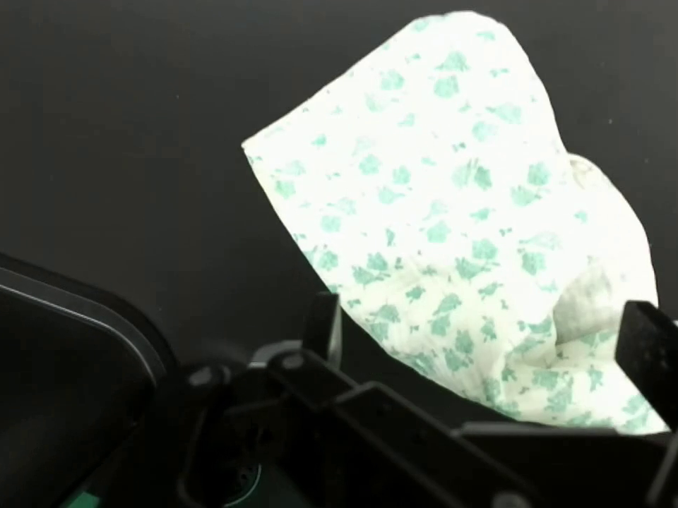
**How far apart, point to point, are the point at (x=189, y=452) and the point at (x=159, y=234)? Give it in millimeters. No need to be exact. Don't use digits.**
two hundred eighty-six millimetres

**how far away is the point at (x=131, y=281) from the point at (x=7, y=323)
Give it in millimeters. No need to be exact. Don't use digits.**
eighty millimetres

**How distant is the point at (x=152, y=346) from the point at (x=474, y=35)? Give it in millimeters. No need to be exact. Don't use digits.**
two hundred eighty-seven millimetres

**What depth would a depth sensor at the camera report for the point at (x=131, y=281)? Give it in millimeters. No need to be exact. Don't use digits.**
three hundred seventy-three millimetres

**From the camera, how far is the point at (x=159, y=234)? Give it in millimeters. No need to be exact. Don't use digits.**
three hundred fifty-five millimetres

